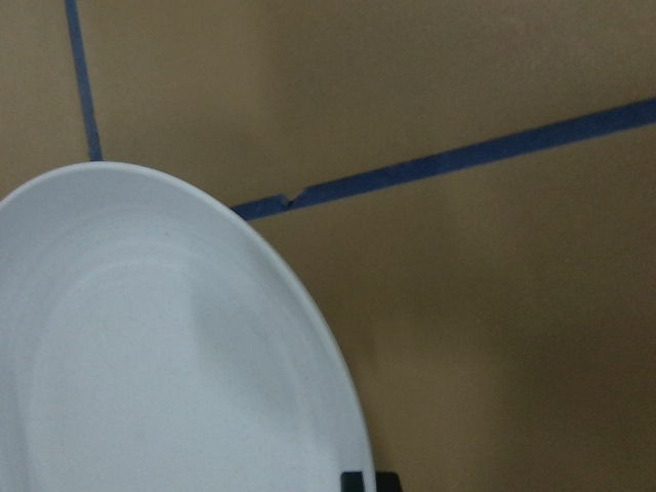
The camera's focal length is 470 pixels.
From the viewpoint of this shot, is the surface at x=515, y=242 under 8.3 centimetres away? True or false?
false
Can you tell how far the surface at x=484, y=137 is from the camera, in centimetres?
21.1
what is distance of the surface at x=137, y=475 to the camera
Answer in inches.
7.9
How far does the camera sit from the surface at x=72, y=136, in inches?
12.2
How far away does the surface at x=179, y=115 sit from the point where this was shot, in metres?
0.275
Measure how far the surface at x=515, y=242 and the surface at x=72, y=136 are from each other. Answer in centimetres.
27.8
